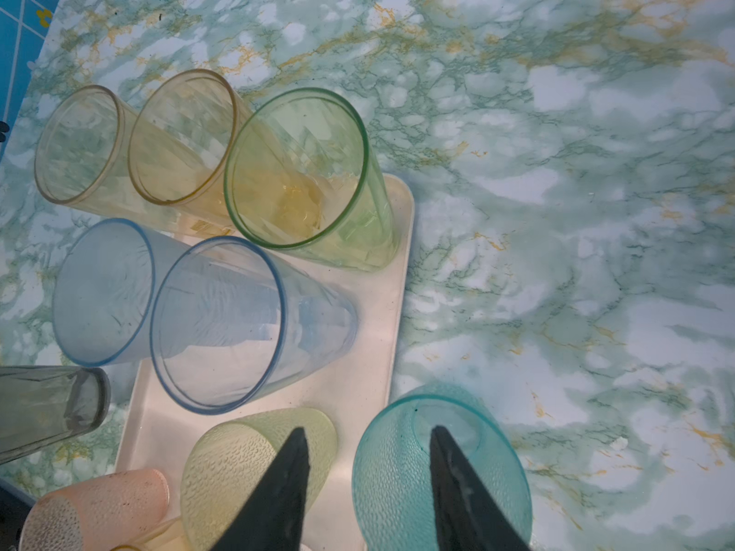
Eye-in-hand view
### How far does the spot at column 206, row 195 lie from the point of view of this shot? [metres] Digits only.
0.176

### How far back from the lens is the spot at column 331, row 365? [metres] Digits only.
0.279

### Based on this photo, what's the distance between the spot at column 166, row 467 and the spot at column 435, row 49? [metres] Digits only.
0.476

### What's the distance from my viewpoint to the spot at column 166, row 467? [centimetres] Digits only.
30.8

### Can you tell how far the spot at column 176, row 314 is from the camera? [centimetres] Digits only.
15.7

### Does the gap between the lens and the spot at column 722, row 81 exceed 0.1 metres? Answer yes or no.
yes

